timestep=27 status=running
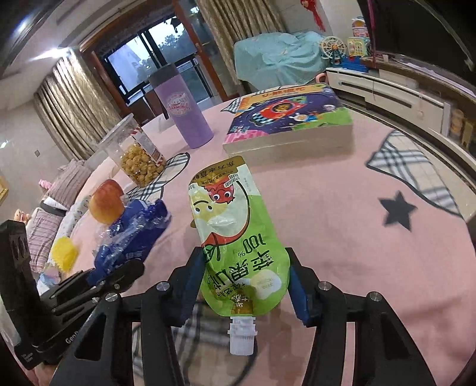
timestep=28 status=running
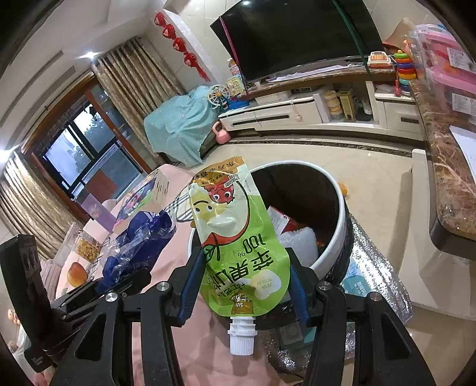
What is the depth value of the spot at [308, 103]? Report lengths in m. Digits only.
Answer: 1.028
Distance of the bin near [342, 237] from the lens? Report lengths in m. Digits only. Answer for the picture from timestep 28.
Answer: 0.150
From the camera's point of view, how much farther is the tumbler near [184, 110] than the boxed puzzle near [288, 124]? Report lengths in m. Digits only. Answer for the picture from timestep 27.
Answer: 0.106
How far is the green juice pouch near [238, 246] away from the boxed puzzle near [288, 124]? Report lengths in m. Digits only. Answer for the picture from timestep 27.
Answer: 0.178
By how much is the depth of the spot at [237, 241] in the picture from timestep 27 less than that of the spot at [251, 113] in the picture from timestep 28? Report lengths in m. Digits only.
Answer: 1.348
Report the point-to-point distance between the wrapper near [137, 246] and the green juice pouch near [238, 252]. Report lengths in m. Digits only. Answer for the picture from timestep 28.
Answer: 0.106
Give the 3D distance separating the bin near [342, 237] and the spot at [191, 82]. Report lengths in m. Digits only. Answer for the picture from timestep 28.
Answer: 2.790
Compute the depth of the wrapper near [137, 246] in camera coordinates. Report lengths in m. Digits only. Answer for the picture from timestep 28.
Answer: 0.152
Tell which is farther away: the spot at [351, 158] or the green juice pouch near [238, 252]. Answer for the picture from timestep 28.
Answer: spot at [351, 158]
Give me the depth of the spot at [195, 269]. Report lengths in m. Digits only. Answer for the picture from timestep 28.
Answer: 0.093
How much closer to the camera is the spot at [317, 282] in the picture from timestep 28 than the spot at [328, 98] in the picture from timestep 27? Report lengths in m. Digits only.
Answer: 0.155
